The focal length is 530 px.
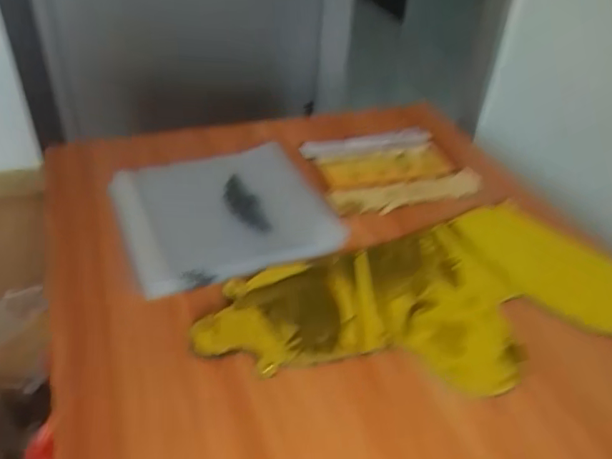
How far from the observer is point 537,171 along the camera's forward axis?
75.0cm

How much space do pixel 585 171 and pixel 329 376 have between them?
52.5 cm

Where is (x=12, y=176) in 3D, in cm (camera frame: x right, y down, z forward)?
(-88.3, -15.8, 165.3)

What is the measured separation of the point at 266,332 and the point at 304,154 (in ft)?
1.130

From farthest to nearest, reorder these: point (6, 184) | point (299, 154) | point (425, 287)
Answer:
point (6, 184)
point (299, 154)
point (425, 287)

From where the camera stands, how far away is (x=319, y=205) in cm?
60.9

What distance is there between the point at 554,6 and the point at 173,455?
2.559 feet

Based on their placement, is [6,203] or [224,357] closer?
[224,357]

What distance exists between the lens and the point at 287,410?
403mm

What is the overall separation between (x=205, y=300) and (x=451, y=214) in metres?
0.309

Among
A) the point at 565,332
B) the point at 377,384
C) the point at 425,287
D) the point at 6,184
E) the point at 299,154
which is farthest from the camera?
the point at 6,184

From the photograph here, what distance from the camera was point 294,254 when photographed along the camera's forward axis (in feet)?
1.825

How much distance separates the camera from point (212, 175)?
0.634 meters

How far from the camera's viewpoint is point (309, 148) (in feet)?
2.384

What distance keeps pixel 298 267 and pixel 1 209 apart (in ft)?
4.798

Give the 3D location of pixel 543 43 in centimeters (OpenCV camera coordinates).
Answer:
(37.7, -29.5, 82.5)

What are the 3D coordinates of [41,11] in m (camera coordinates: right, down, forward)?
(-0.698, -0.575, 1.445)

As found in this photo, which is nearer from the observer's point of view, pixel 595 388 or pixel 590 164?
pixel 595 388

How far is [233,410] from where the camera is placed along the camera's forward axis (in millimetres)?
413

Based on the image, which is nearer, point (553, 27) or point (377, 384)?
point (377, 384)

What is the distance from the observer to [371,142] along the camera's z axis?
0.718 meters

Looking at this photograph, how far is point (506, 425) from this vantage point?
380mm

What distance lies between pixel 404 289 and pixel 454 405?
17.9 centimetres
